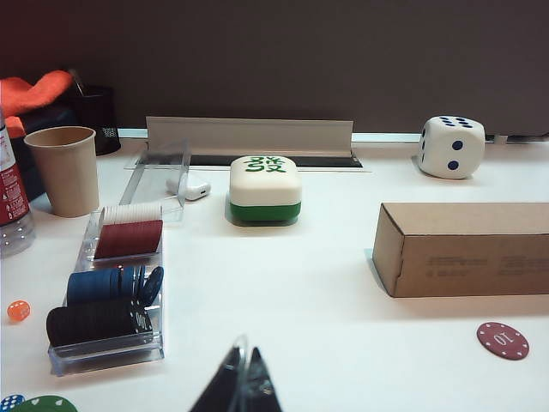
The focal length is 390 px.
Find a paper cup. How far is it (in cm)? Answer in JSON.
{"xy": [63, 150], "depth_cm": 43.1}
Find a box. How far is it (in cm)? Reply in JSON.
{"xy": [435, 249], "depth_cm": 34.4}
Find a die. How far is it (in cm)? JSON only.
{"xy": [450, 154], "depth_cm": 60.2}
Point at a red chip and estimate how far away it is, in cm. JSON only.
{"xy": [503, 341], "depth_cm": 31.9}
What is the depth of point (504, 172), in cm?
65.4
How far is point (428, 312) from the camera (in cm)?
34.8
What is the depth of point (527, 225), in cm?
35.7
